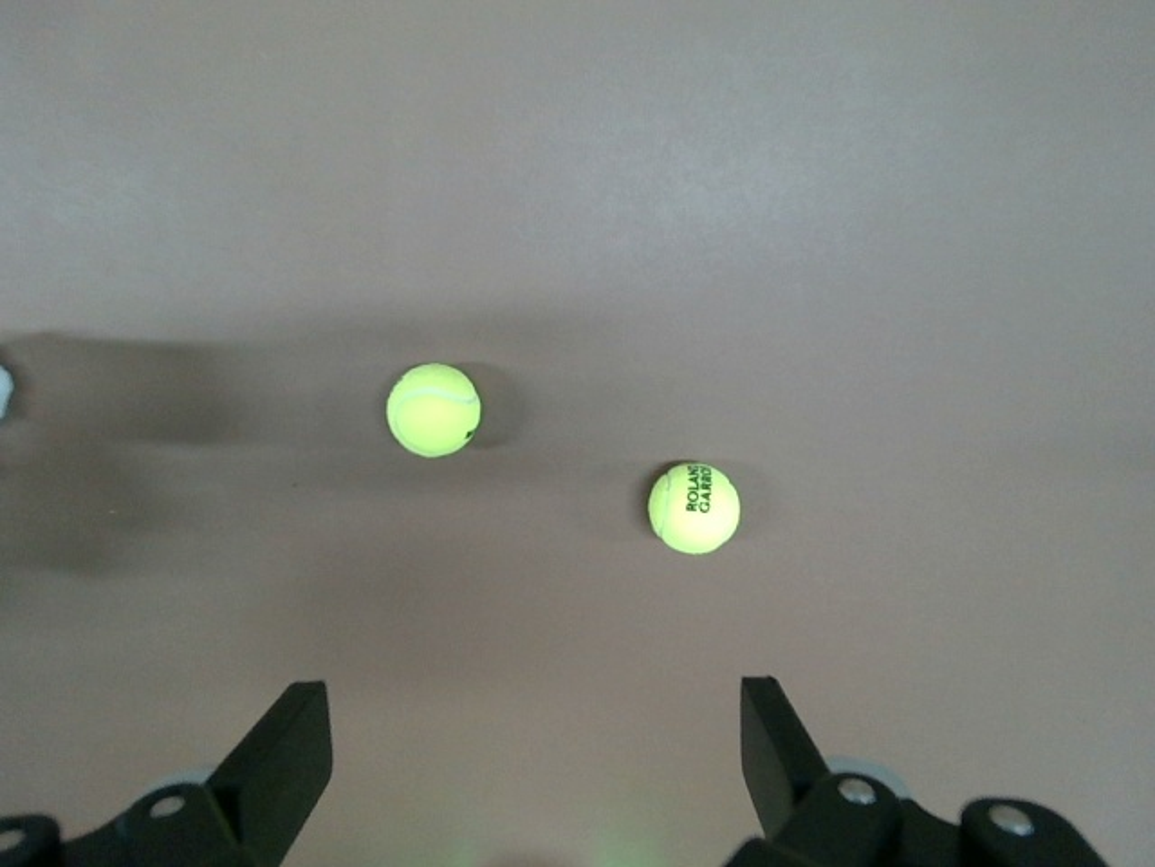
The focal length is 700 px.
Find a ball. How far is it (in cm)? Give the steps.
Location: (695, 510)
Edges: (662, 476), (726, 540)
Apparent span = √((726 − 662)² + (540 − 476)²) = 91 px
True span ≈ 6.6 cm
Depth = focal length × true span / apparent span = 700 × 6.6 / 91 = 50.8 cm
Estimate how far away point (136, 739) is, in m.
0.642
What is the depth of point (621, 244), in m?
0.517
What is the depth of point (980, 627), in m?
0.598
